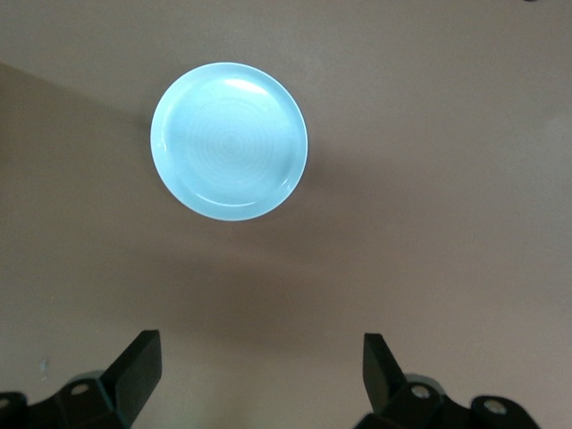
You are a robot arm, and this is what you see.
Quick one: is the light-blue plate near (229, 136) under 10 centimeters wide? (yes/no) No
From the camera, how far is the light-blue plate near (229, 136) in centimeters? 42.2 centimeters
